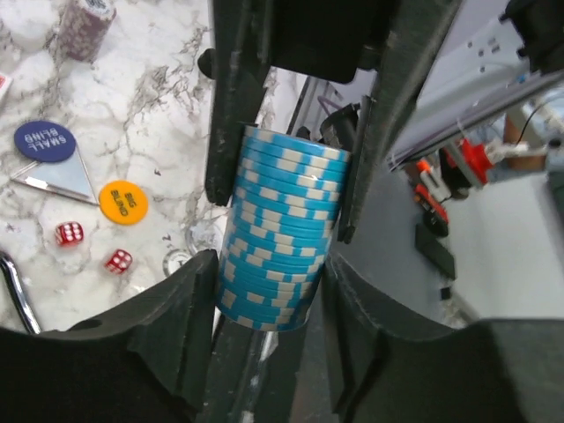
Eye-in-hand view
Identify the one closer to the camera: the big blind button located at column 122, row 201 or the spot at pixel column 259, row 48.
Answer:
the spot at pixel column 259, row 48
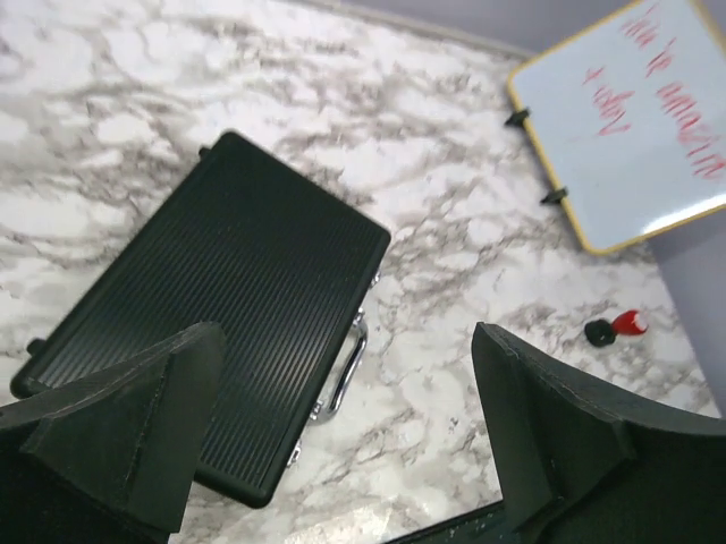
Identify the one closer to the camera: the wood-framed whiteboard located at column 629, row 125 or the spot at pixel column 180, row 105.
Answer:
the spot at pixel column 180, row 105
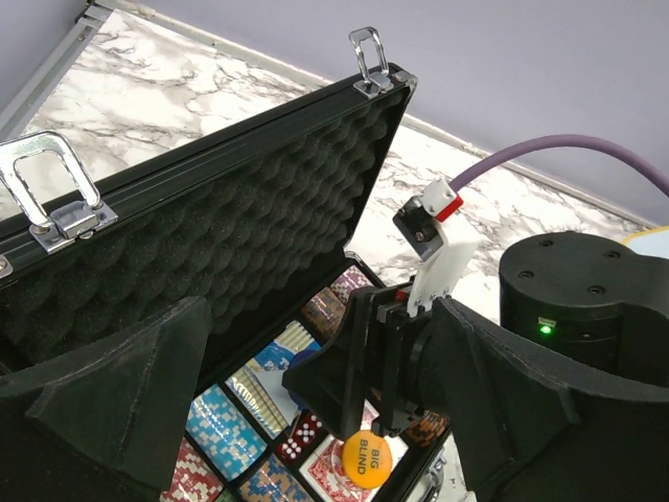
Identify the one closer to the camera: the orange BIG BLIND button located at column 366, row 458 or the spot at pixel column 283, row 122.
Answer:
the spot at pixel column 283, row 122
